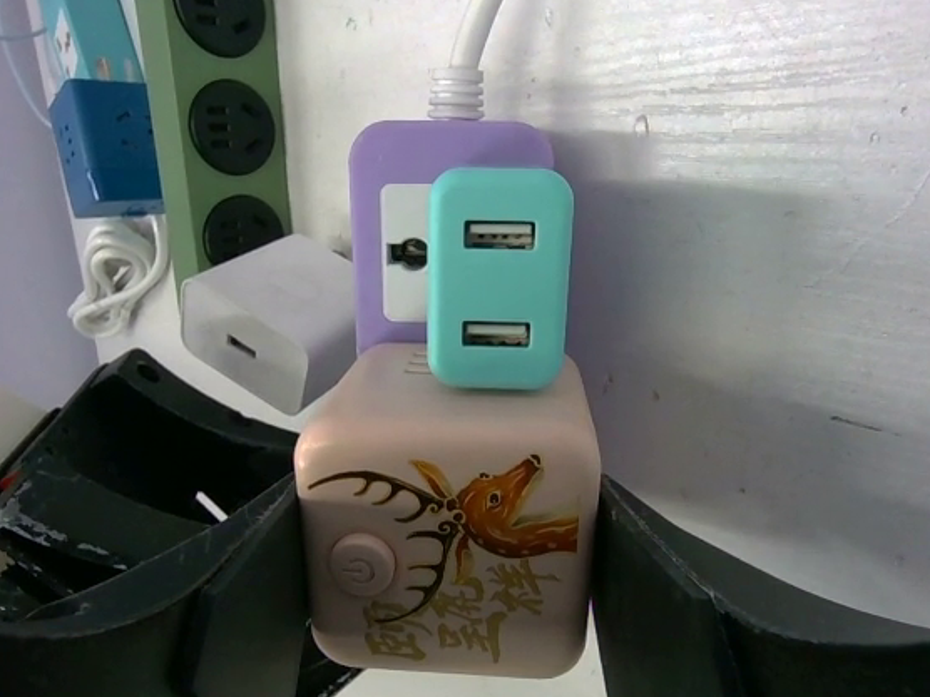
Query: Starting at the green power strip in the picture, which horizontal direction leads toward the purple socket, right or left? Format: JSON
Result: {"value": "right"}
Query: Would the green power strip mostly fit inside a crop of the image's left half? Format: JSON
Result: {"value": "yes"}
